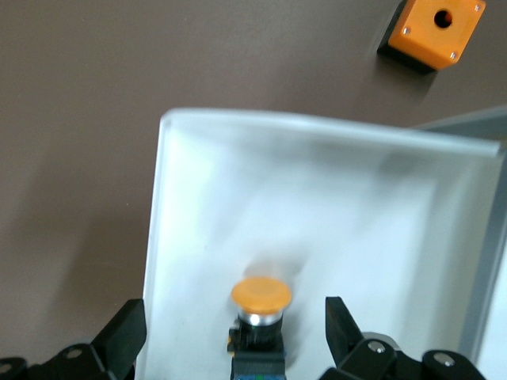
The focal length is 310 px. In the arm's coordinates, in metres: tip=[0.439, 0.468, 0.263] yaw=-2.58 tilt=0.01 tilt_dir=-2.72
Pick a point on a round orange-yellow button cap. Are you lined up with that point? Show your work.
Round orange-yellow button cap: at (261, 294)
Where the gripper would land: (238, 262)
Gap right in the image ≈ 0.015 m
Gap up in the image ≈ -0.017 m
Image right, in the arm's axes = (cos(yaw), sin(yaw)) = (cos(-2.58), sin(-2.58)) = (-0.846, -0.533)
Image up, in the arm's axes = (-sin(yaw), cos(yaw)) = (0.533, -0.846)
Move = gap right × image right + gap up × image up = 0.015 × (-0.846, -0.533) + (-0.017) × (0.533, -0.846) = (-0.022, 0.006) m
New position = tip + move = (0.439, 0.468) + (-0.022, 0.006) = (0.417, 0.474) m
Length of the move = √((-0.022)² + 0.006²) = 0.023 m
Lined up (within 0.02 m)? 0.023 ≥ 0.02, so no
